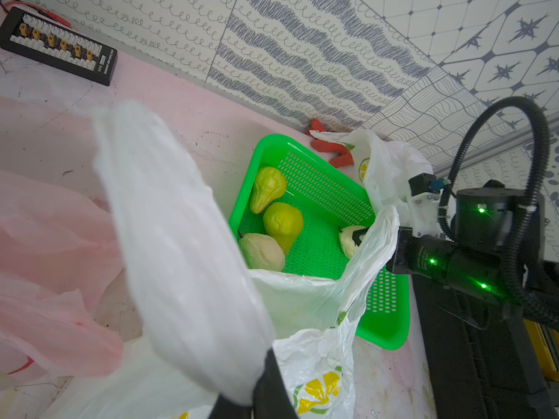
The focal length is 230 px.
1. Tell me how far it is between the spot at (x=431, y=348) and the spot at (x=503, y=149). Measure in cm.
Approx. 56.2 centimetres.
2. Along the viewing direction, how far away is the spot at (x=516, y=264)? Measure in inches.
Approx. 10.5 inches.
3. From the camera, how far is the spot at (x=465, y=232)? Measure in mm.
Approx. 301 millimetres.
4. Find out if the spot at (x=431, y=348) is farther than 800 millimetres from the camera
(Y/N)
N.
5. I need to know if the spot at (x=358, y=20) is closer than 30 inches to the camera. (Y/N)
Y.
